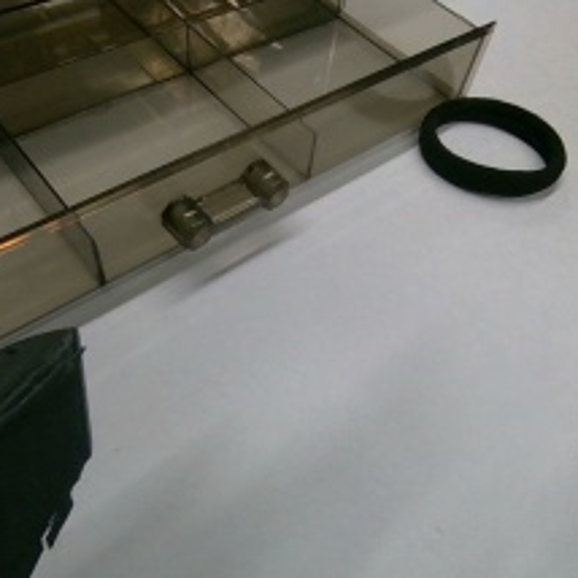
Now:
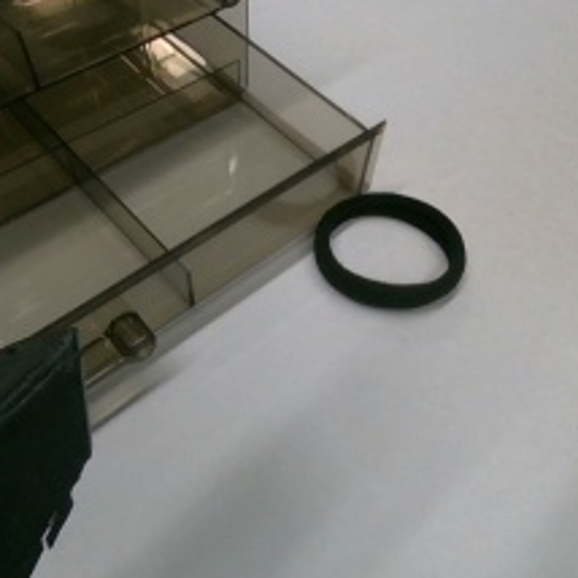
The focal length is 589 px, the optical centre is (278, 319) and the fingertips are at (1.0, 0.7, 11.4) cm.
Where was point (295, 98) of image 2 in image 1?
[403, 14]
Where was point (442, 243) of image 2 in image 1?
[540, 150]
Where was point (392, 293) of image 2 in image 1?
[498, 179]
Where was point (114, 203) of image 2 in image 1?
[232, 84]
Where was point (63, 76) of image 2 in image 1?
out of view
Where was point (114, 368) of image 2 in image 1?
[250, 208]
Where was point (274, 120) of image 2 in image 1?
[370, 35]
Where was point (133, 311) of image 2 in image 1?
[266, 161]
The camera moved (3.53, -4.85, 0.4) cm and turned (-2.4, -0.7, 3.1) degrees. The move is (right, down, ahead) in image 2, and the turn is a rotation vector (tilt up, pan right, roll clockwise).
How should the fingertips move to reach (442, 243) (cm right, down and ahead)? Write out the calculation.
Same point in image 1: (540, 150)
Lens distortion: small
Without the rotation = (540, 150) rotated by (2.4, 0.7, -3.1) degrees = (542, 107)
Disparity in y = 107 - 243 = -136 px
Pixels from centre = 107 - 319 = -212 px
Depth = (focal length * move down - pixels from centre * move ahead) / disparity = (589 * (-4.85) - (-212) * 0.4) / (-136) = (-2856.65 - (-84.8)) / (-136) = -2771.85 / (-136) = 20.4 cm
Right of the camera = (x - centre x) * depth / focal length = (442 - 278) * 20.4 / 589 = 5.7 cm
Down from the camera = (y - centre y) * depth / focal length = (243 - 319) * 20.4 / 589 = -2.6 cm
Offset = (right, down, depth) - fingertips = (5.7, -2.6, 20.4) - (1.0, 0.7, 11.4) = (4.7, -3.3, 9.0) cm
Between the fingers? no
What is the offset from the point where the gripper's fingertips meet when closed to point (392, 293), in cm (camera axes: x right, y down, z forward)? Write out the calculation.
Same point in image 1: (498, 179)
Lens distortion: small
Without the rotation = (498, 179) rotated by (2.4, 0.7, -3.1) degrees = (500, 140)
Disparity in y = 140 - 293 = -153 px
Pixels from centre = 140 - 319 = -179 px
Depth = (focal length * move down - pixels from centre * move ahead) / disparity = (589 * (-4.85) - (-179) * 0.4) / (-153) = (-2856.65 - (-71.6)) / (-153) = -2785.05 / (-153) = 18.2 cm
Right of the camera = (x - centre x) * depth / focal length = (392 - 278) * 18.2 / 589 = 3.5 cm
Down from the camera = (y - centre y) * depth / focal length = (293 - 319) * 18.2 / 589 = -0.8 cm
Offset = (right, down, depth) - fingertips = (3.5, -0.8, 18.2) - (1.0, 0.7, 11.4) = (2.5, -1.5, 6.8) cm
Between the fingers? no
